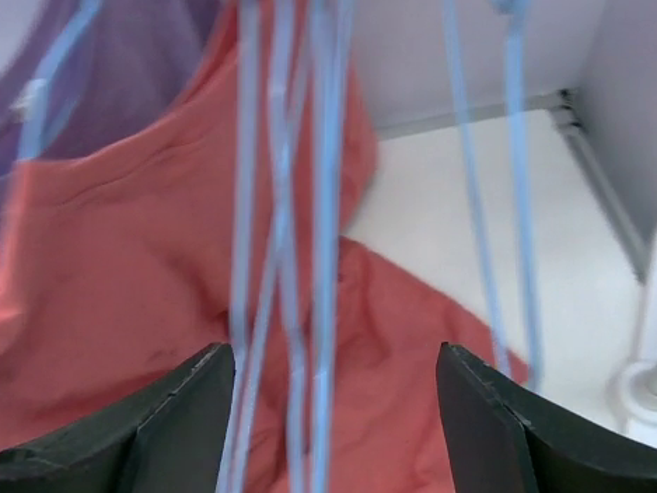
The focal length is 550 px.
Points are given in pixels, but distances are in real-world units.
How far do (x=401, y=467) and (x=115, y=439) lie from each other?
16.33 inches

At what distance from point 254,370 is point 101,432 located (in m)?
0.386

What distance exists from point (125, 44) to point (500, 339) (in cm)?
39.6

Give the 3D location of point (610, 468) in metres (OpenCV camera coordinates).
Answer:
(0.033, 0.026, 0.062)

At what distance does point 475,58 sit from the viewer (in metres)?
0.626

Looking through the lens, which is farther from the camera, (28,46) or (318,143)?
(318,143)

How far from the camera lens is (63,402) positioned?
264mm

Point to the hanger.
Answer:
(327,224)

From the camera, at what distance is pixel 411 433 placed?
0.467 meters

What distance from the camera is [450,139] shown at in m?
0.664

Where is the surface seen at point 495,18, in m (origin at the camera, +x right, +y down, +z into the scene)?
(0.176, -0.240, 0.591)

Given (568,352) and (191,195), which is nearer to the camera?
(191,195)

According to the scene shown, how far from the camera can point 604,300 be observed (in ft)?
1.735

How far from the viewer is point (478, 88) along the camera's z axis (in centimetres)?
66.4

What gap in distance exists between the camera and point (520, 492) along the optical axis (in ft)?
0.256

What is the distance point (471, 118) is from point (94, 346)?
0.539 meters

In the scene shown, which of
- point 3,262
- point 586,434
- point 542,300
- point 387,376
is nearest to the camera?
point 586,434

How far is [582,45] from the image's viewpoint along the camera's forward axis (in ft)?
2.089
